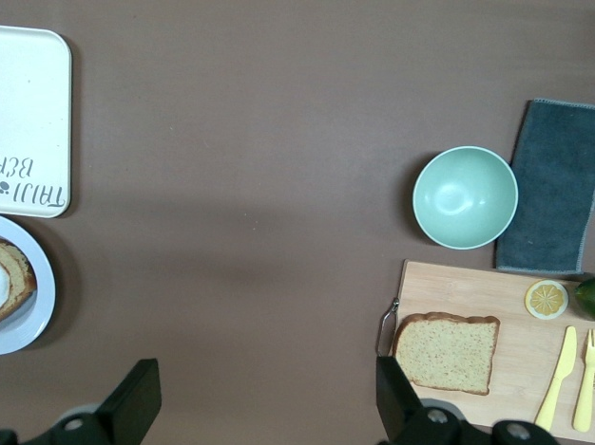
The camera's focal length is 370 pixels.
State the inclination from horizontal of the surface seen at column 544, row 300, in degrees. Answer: 2
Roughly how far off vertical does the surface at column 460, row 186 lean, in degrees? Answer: 79
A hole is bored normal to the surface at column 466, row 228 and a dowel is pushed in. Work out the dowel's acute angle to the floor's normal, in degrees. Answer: 42
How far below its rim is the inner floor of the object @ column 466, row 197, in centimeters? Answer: 3.9
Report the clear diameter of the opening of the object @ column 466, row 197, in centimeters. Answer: 12.3
